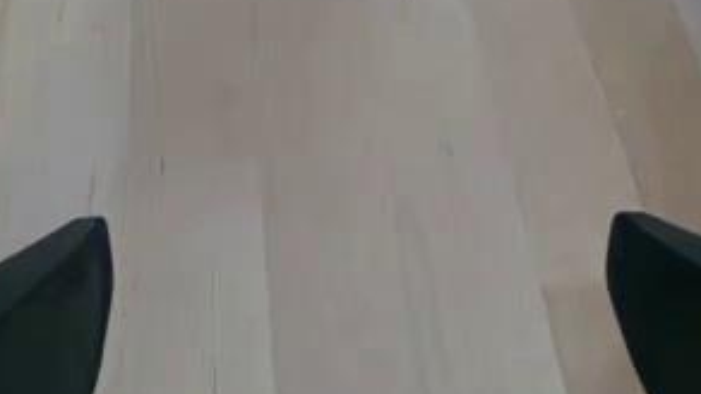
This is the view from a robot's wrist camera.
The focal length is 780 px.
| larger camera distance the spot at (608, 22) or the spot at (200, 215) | The spot at (608, 22). |
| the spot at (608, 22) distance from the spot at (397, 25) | 9 cm. |
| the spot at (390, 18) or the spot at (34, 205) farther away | The spot at (390, 18). |
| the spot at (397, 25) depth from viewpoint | 32 cm. |
